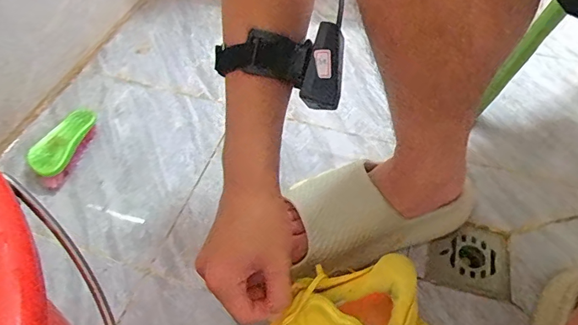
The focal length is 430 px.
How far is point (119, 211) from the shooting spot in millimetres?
583

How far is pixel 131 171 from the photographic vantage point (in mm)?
631

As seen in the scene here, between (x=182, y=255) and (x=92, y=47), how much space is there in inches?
19.11

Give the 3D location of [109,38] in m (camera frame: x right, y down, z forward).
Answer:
(-0.350, -0.241, 0.838)

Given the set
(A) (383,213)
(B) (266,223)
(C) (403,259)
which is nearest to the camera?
(B) (266,223)

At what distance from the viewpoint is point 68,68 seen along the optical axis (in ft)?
2.515

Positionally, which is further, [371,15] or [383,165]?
[383,165]

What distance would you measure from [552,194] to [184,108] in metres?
0.579

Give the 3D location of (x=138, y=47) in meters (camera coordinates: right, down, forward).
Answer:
(-0.296, -0.225, 0.843)

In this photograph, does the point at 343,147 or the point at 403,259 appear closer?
the point at 403,259

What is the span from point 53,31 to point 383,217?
63.1 cm

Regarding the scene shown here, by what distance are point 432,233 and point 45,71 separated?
0.659m

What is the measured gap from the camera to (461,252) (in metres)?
0.559

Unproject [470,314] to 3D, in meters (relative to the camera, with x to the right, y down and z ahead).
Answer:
(0.215, 0.180, 0.508)

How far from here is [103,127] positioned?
687mm

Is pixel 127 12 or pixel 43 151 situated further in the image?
pixel 127 12

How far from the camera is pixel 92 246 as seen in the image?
0.541m

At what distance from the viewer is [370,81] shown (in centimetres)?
74.4

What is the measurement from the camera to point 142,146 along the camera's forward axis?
26.19 inches

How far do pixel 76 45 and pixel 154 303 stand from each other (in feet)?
1.695

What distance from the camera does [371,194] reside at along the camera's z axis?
20.00 inches

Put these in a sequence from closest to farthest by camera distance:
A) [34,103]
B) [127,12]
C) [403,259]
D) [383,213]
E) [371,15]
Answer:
[371,15]
[403,259]
[383,213]
[34,103]
[127,12]

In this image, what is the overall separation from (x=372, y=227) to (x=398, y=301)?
0.350 feet
